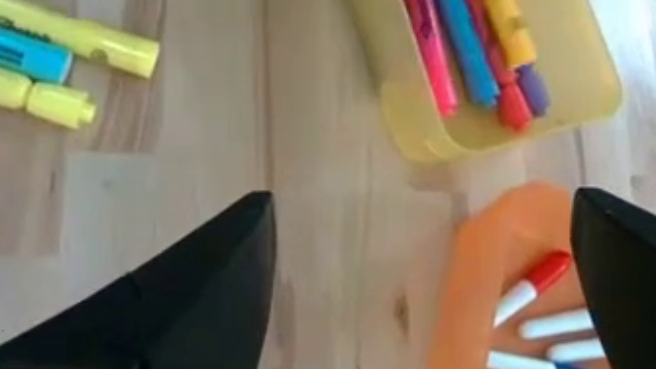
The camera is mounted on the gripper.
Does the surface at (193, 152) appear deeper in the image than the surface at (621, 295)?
yes

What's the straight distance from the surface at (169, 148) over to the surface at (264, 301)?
around 0.25 m

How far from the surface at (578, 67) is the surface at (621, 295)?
around 0.32 m

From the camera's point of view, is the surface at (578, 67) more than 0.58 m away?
no

